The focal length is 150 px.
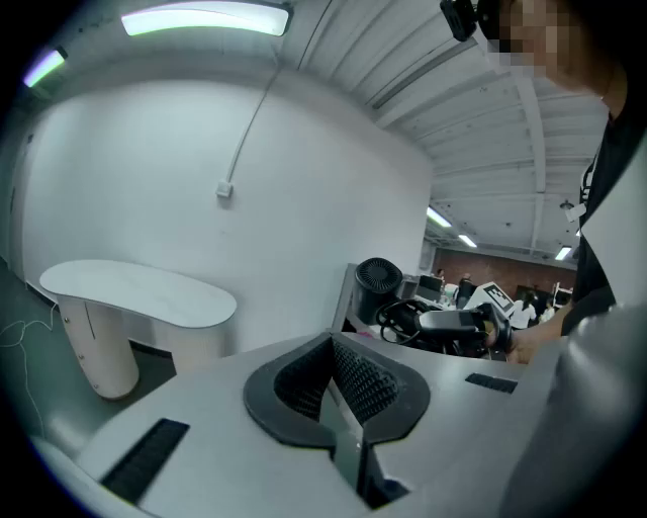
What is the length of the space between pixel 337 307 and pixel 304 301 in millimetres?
308

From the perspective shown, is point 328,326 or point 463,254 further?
point 463,254

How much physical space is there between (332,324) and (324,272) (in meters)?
0.508

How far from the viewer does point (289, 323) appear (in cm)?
116.0

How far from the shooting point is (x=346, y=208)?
1.183 metres

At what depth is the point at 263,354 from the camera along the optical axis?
0.248ft

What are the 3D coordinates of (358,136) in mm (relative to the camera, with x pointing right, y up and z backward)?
(285, 1069, -1104)

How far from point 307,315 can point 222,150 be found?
1.374 metres

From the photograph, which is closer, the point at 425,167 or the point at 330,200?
the point at 330,200

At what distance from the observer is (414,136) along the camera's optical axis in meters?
1.302

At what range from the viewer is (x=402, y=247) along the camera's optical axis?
4.939 feet

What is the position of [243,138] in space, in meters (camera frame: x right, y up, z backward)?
(-0.558, 0.817, -0.799)

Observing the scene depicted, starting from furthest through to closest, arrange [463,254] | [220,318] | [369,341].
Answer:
1. [463,254]
2. [220,318]
3. [369,341]

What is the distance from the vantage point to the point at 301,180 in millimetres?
1012

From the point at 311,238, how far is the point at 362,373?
107.6 centimetres

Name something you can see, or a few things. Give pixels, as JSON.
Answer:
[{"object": "dryer", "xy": [378, 284]}, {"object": "table", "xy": [142, 294]}]

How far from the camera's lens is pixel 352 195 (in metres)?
1.184

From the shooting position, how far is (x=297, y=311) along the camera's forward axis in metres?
1.172
